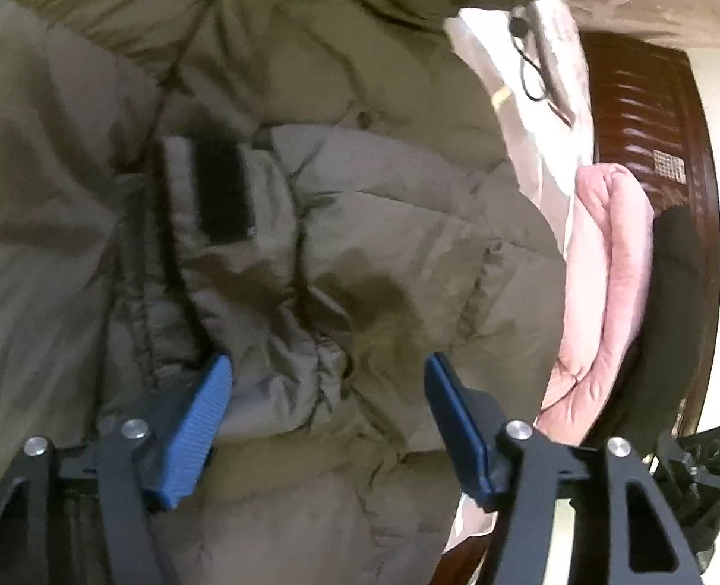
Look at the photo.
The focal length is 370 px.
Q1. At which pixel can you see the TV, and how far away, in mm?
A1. Not found.

Q2. between the pink folded cloth and the surface at (359, 454) which is further from camera
A2. The pink folded cloth.

Q3. what's the real distance the surface at (438, 63) to the surface at (54, 390)
A3. Approximately 358 mm.

Q4. Report the depth value at the olive-grey puffer jacket near (30, 196).
A4. Approximately 88 mm.

